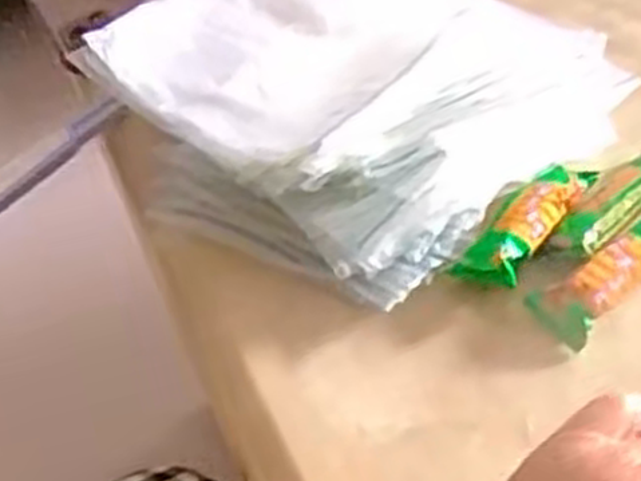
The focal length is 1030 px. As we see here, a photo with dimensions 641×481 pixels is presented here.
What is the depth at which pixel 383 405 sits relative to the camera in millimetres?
453

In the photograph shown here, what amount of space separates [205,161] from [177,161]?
0.050ft

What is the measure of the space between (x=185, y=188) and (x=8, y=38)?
0.89m

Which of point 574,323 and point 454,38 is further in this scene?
point 454,38

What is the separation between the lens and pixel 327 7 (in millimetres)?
547

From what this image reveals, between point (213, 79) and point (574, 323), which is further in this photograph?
point (213, 79)

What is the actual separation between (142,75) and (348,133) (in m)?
0.11

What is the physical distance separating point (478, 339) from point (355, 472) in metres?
0.08

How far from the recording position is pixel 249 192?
49.3cm

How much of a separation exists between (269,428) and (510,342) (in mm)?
115

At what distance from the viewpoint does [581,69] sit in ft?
1.61

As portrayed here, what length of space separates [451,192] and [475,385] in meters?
0.09

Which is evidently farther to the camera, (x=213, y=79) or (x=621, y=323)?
(x=213, y=79)

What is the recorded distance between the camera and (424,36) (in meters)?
0.51

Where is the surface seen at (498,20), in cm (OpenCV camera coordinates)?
(8.9, -11.0, 51.5)

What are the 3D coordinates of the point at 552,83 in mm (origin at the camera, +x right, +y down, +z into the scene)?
(109, -74, 484)

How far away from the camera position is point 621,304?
0.46m

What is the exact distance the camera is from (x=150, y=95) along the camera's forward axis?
0.50 metres

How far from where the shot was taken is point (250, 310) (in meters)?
0.49

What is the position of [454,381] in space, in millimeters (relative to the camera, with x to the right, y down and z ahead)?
(59, 62, 456)

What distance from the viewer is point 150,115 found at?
1.644ft
